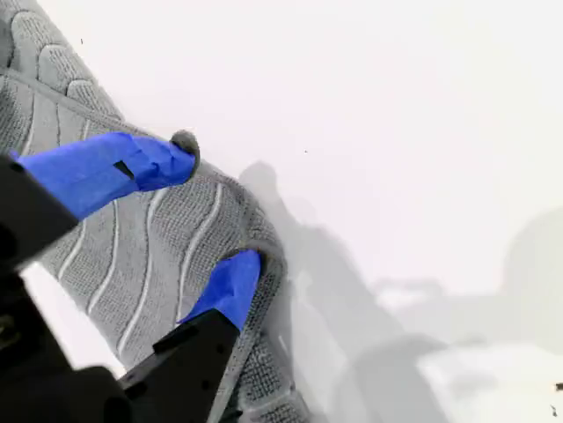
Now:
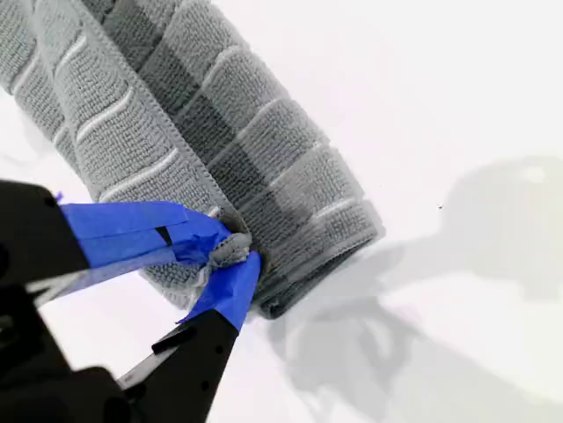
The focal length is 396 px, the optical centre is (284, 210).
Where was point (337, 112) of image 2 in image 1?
[302, 332]
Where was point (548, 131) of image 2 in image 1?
[500, 411]
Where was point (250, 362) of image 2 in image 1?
out of view
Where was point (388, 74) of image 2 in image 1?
[348, 311]
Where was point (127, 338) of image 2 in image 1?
out of view
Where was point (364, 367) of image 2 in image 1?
out of view
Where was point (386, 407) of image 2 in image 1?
out of view
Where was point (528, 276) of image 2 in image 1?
out of view
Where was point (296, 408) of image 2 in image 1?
out of view
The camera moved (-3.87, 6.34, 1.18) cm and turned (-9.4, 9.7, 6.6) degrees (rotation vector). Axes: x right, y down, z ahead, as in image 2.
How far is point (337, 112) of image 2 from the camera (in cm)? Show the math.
Match in image 1: (302, 332)
Lens distortion: small
With the camera's turn undone = (302, 332) rotated by (9.4, -9.7, -6.6) degrees = (245, 265)
Parallax in y = 265 - 112 = 153 px
Pixels from centre = 265 - 210 = 55 px
Depth = (focal length × move down - pixels from centre × move ahead) / parallax = (396 × 6.34 - 55 × 1.18) / 153 = (2510.64 - 64.9) / 153 = 2445.74 / 153 = 16.0 cm
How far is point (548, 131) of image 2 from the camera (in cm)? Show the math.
Match in image 1: (500, 411)
Lens distortion: small
With the camera's turn undone = (500, 411) rotated by (9.4, -9.7, -6.6) degrees = (425, 305)
Parallax in y = 305 - 131 = 174 px
Pixels from centre = 305 - 210 = 95 px
Depth = (focal length × move down - pixels from centre × move ahead) / parallax = (396 × 6.34 - 95 × 1.18) / 174 = (2510.64 - 112.1) / 174 = 2398.54 / 174 = 13.8 cm
